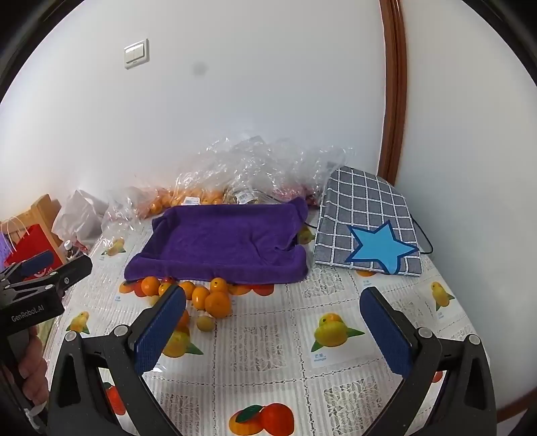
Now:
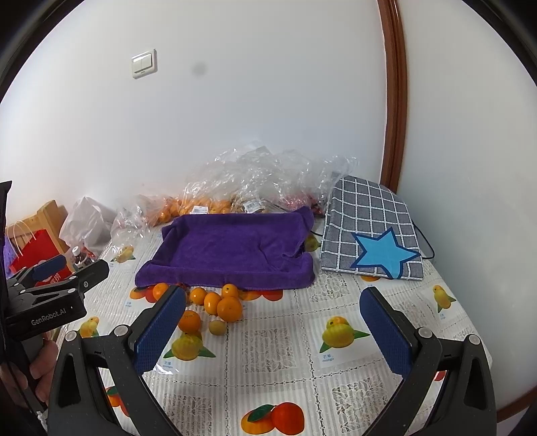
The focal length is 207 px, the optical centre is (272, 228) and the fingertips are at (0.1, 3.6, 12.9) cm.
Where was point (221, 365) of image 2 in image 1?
[209, 363]
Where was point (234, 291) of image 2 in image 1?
[223, 285]
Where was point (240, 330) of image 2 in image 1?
[228, 326]
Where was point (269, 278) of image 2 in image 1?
[260, 272]
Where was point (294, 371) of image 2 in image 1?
[284, 371]
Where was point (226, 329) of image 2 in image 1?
[215, 325]
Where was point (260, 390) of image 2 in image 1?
[248, 390]
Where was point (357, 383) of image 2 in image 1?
[351, 384]
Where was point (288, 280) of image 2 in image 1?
[280, 274]
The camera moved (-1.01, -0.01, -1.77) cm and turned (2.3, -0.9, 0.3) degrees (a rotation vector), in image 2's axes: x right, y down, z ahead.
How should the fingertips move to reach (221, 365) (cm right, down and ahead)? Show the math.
Same point in image 1: (209, 363)
Lens distortion: large, but it has little effect on this depth
With the camera's turn undone = (209, 363) rotated by (-2.3, 0.9, -0.3) degrees = (212, 375)
Shift in y = 375 - 365 = 10 px
Pixels from centre = 375 - 228 = 147 px
Depth = (focal length * move down - pixels from centre * move ahead) / shift = (207 * (-0.01) - 147 * (-1.77)) / 10 = (-2.07 - (-260.19)) / 10 = 258.12 / 10 = 25.8 cm
Right of the camera: about -7.8 cm
Down from the camera: about 21.1 cm
Offset = (right, down, depth) - fingertips = (-7.8, 21.1, 25.8) - (0.1, 3.6, 12.9) = (-7.9, 17.5, 12.9) cm
Is that point where the fingertips would close? no
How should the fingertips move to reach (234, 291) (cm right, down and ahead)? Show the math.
Same point in image 1: (223, 285)
Lens distortion: small
With the camera's turn undone = (223, 285) rotated by (-2.3, 0.9, -0.3) degrees = (226, 294)
Shift in x = 226 - 234 = -8 px, too small to triangulate
Estimated depth: about 34.5 cm
Right of the camera: about -6.6 cm
Down from the camera: about 11.1 cm
Offset = (right, down, depth) - fingertips = (-6.6, 11.1, 34.5) - (0.1, 3.6, 12.9) = (-6.7, 7.5, 21.6) cm
Is that point where the fingertips would close? no
